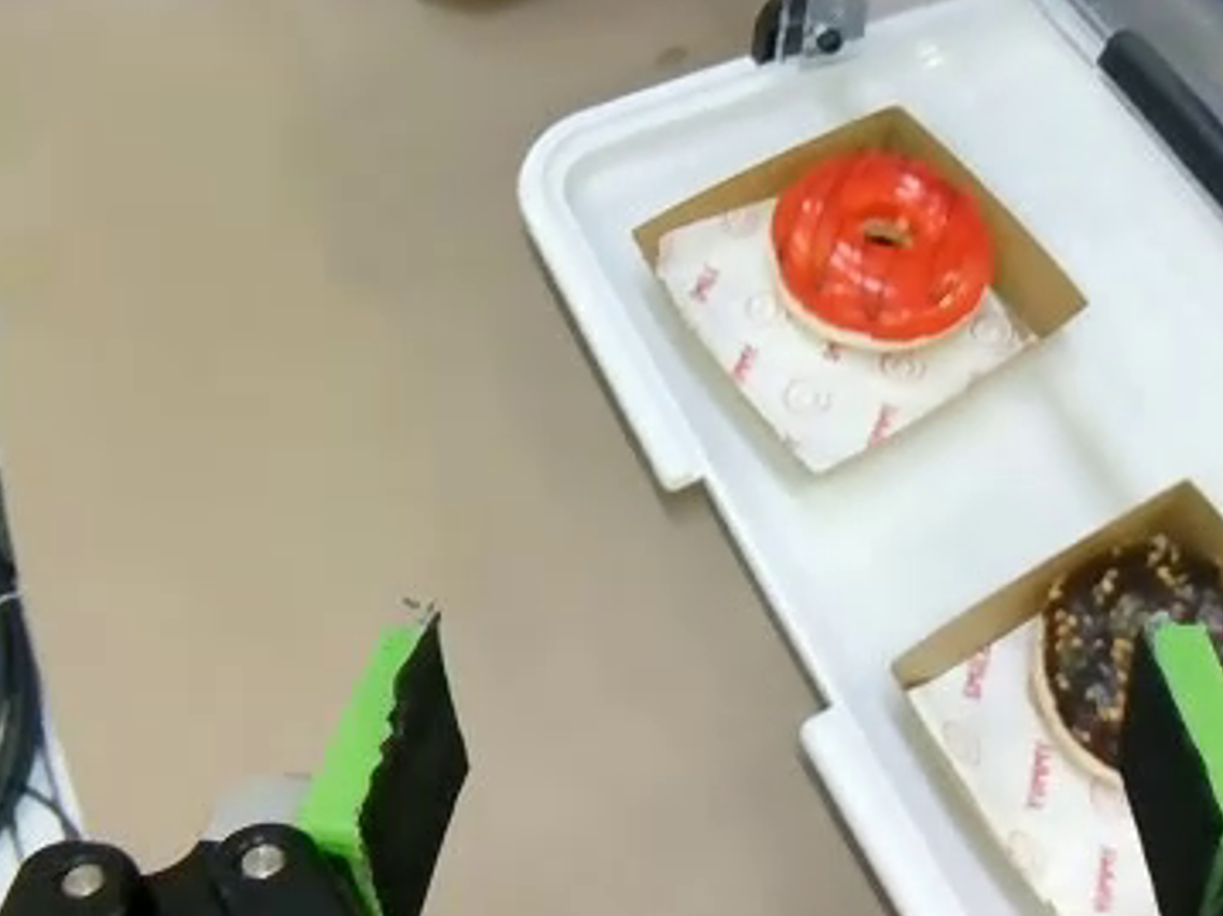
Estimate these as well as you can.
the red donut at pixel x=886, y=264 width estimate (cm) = 8.8
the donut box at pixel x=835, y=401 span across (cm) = 13.8
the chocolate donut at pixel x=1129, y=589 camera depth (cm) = 42.1
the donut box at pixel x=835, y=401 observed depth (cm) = 48.8
